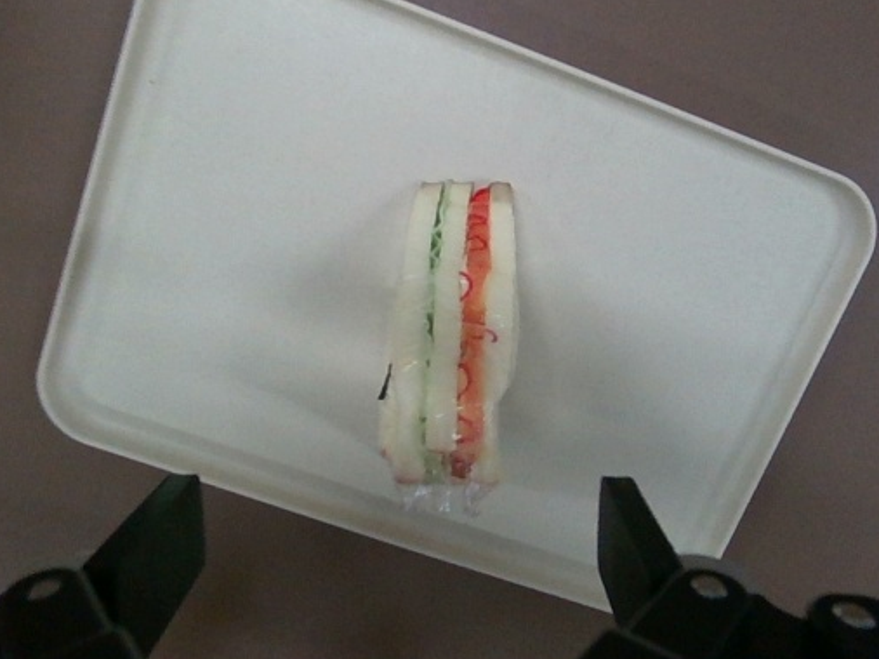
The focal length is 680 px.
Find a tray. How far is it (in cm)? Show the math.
Position in the image: (244, 155)
Endpoints: (92, 163), (782, 434)
Apparent span = sqrt((782 - 92)^2 + (434 - 163)^2) = 741 px
Actual span ≈ 38.3 cm
Distance from the camera = focal length * actual span / apparent span = 680 * 38.3 / 741 = 35.1 cm
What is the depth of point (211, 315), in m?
0.35
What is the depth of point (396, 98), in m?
0.33
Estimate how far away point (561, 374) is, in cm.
35.6
